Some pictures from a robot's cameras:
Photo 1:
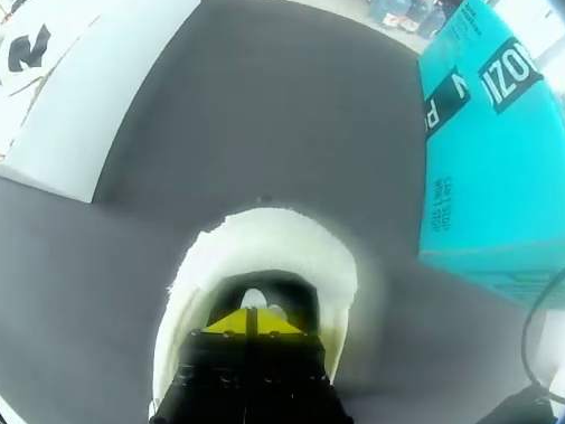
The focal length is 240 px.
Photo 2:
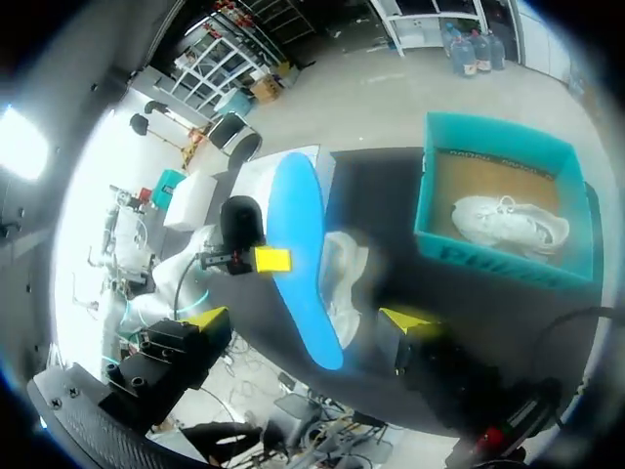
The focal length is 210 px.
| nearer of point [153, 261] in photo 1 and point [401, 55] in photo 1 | point [153, 261] in photo 1 |
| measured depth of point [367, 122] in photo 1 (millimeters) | 202 |
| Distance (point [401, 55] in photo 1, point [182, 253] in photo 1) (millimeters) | 350 |
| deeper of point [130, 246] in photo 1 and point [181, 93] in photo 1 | point [181, 93] in photo 1 |
